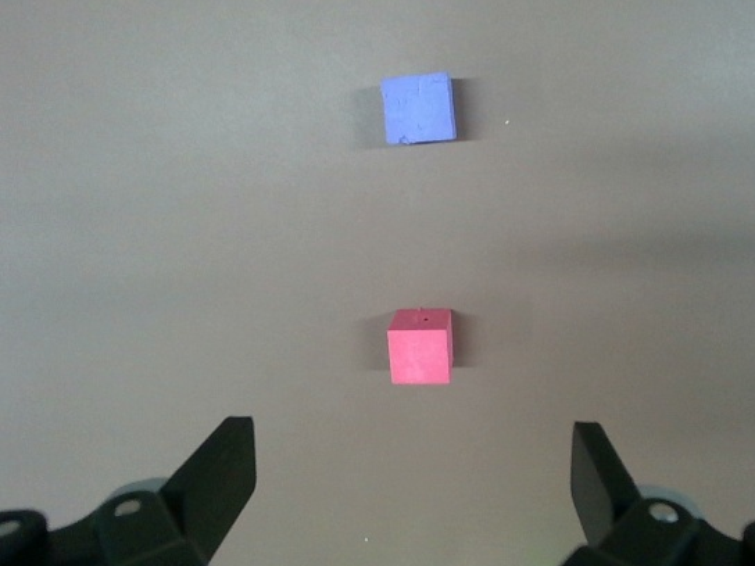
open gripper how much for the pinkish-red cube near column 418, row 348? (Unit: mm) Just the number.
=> 66
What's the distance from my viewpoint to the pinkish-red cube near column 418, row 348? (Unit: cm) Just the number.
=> 54
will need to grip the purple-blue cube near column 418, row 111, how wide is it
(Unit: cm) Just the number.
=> 6
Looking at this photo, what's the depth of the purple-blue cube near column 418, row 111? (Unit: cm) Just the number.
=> 49
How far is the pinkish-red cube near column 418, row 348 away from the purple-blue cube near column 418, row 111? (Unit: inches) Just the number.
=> 9
